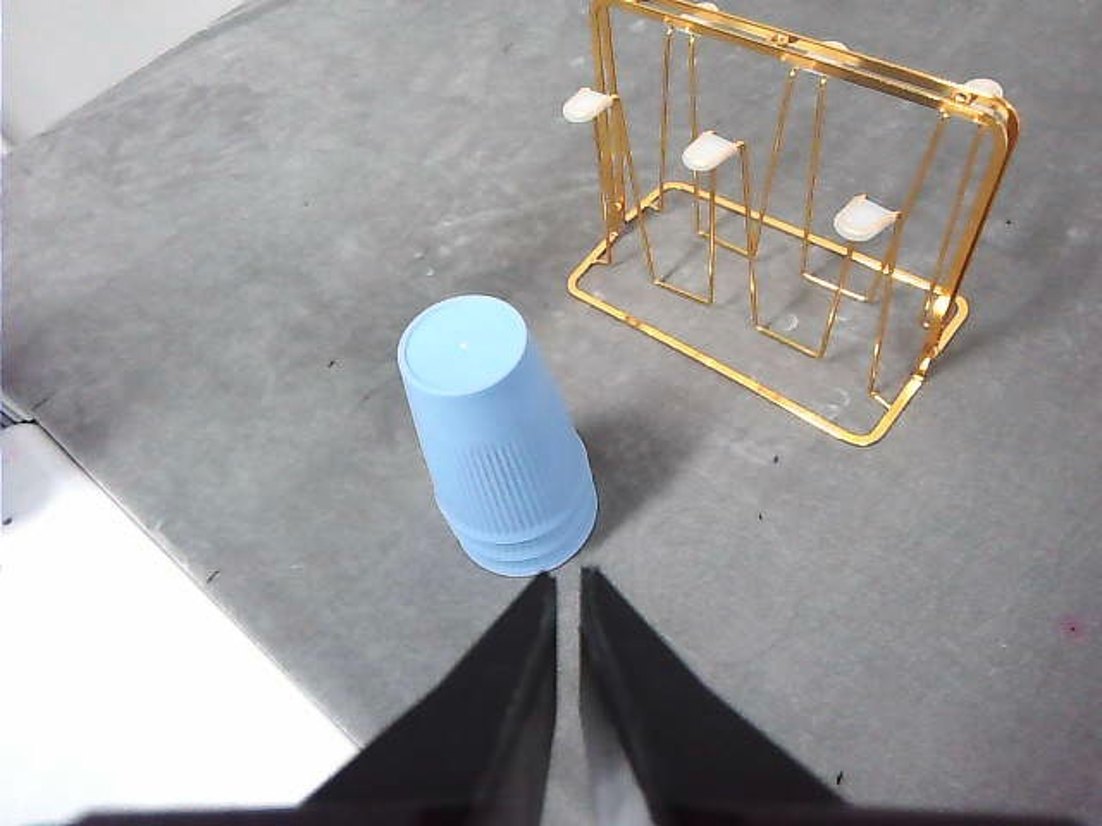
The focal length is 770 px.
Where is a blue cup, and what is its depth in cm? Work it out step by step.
Pixel: (507, 460)
Edges: (423, 455), (567, 415)
Apparent span = sqrt((567 - 423)**2 + (455 - 415)**2) = 149 px
Actual span ~ 7.0 cm
Distance from the camera = focal length * actual span / apparent span = 770 * 7.0 / 149 = 36.2 cm
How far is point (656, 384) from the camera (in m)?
0.481
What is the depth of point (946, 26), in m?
0.640
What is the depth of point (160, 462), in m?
0.505
